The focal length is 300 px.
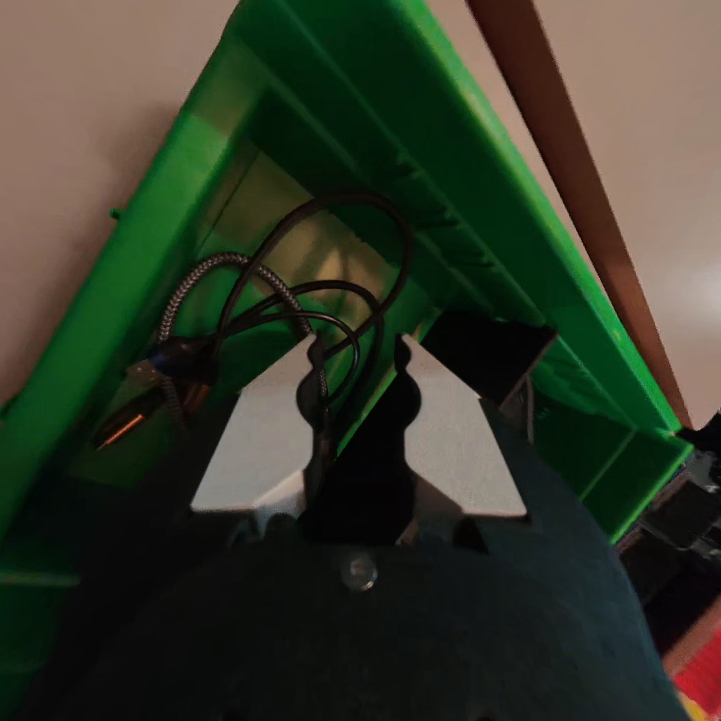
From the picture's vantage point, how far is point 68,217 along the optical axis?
12.2 centimetres

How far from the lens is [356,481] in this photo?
7.05 inches

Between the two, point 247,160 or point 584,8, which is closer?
point 247,160

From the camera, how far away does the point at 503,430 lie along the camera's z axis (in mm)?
81

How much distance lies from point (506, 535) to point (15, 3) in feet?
0.693

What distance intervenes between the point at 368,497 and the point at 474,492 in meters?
0.112

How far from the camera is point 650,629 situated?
1.158 m

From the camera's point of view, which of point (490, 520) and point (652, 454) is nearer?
point (490, 520)

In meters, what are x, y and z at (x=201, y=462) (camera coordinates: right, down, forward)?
(-0.038, 0.024, 0.072)

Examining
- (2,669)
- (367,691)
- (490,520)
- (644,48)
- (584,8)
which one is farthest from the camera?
(644,48)

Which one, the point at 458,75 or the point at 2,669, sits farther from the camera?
the point at 2,669

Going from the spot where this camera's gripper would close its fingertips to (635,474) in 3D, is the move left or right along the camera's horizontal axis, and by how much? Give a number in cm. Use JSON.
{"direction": "right", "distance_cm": 17.6}

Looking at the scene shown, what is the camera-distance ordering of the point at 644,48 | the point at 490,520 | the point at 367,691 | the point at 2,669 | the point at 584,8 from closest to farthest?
the point at 367,691 < the point at 490,520 < the point at 2,669 < the point at 584,8 < the point at 644,48

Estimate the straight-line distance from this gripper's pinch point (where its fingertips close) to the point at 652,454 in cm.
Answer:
20.3

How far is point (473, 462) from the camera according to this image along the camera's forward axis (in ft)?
0.239

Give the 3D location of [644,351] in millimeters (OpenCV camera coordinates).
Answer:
(317, -10, 337)

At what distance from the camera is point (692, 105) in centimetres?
21.7

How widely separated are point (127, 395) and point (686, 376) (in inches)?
21.78

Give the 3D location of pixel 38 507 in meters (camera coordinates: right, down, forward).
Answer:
(-0.139, 0.063, 0.131)

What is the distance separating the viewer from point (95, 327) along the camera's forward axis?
0.315ft

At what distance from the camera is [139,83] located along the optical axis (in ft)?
0.382

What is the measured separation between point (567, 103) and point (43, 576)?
0.336m

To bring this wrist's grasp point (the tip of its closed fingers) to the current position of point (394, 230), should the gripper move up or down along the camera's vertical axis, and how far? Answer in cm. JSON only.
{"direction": "up", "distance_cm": 4.4}

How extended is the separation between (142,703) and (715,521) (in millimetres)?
514

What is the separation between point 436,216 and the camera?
106 millimetres

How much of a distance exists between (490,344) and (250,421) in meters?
0.120

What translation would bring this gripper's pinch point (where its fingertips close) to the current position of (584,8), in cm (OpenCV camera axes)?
(11.9, -17.2, 0.8)
